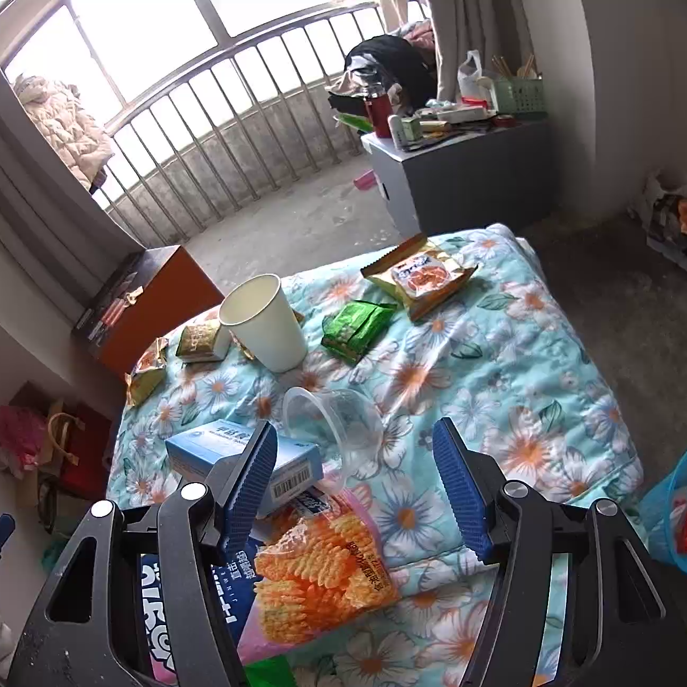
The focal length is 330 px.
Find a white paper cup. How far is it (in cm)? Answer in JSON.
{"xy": [263, 327], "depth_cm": 28.4}
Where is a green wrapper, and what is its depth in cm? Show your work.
Position in the image: (351, 332)
Opposite edges: (332, 351), (372, 302)
Apparent size = √((372 - 332)² + (351 - 302)²) = 63 px
Real size ≈ 6.5 cm
Distance from the camera = focal length · real size / apparent size = 330 · 6.5 / 63 = 34.0 cm
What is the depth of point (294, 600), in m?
0.15
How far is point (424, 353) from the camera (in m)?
0.28
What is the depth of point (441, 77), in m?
0.81
